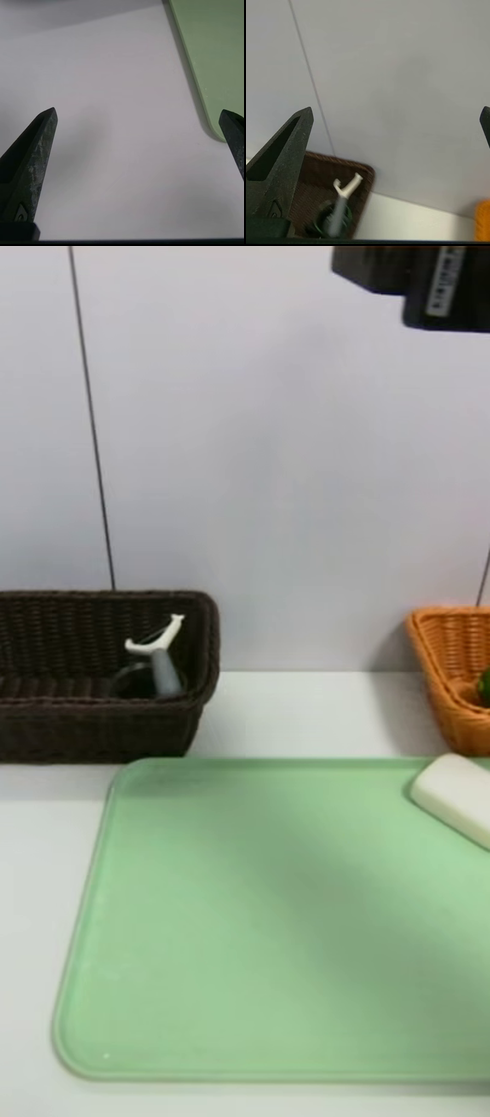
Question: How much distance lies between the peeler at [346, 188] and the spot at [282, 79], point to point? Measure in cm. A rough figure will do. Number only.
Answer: 26

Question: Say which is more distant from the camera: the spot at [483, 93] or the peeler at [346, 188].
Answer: peeler at [346, 188]

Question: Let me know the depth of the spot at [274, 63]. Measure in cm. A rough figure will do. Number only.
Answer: 42

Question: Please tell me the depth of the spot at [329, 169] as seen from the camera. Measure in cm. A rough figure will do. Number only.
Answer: 54

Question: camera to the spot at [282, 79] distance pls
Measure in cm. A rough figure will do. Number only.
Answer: 44

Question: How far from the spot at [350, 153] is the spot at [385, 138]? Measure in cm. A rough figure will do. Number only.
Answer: 11

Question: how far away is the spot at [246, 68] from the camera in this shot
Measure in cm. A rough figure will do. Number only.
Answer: 46

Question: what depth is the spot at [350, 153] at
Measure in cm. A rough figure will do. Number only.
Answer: 50

